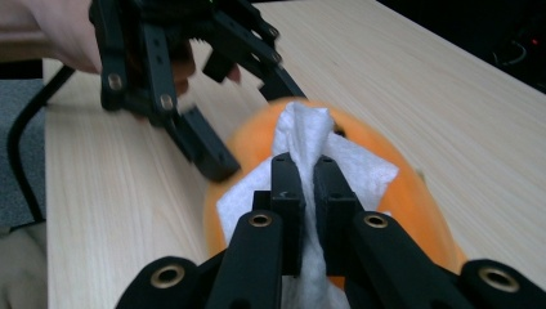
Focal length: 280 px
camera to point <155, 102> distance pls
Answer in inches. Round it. 5
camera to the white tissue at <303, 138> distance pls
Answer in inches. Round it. 4
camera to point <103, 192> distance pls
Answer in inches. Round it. 9
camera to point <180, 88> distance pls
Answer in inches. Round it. 8
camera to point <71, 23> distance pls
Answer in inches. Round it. 7
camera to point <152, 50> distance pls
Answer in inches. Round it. 5
